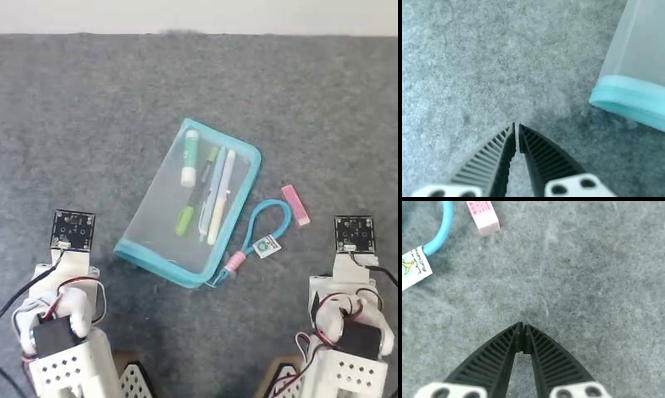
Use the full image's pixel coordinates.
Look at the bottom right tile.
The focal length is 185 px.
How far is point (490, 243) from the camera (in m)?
0.140
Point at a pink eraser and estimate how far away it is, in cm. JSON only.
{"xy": [482, 217], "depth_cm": 13.0}
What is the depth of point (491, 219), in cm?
13.1
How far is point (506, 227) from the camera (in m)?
0.142
